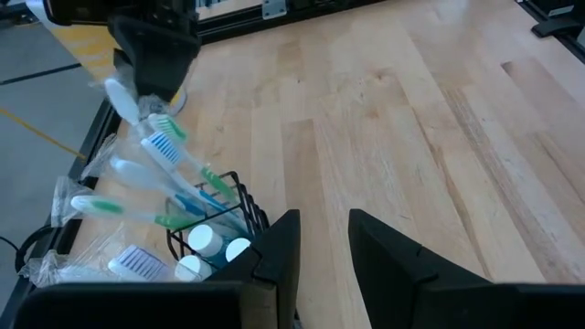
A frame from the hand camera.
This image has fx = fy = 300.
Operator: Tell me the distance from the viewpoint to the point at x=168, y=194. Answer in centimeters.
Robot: 23.4
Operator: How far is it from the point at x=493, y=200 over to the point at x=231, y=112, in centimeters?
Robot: 38.1
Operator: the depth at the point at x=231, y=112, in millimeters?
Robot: 486
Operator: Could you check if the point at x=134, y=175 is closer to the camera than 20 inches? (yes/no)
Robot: yes
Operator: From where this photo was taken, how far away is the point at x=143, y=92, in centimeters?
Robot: 22.3
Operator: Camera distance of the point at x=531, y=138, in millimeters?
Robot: 349
